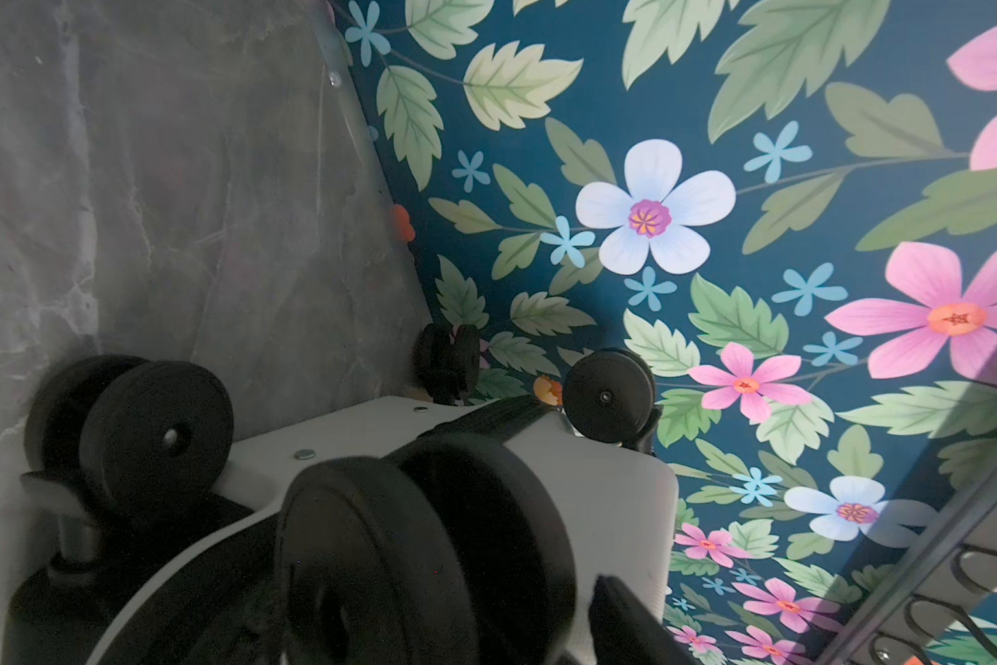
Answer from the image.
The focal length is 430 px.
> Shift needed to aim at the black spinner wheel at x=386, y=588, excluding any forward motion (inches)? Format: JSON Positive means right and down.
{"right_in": -0.4, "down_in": -0.6}
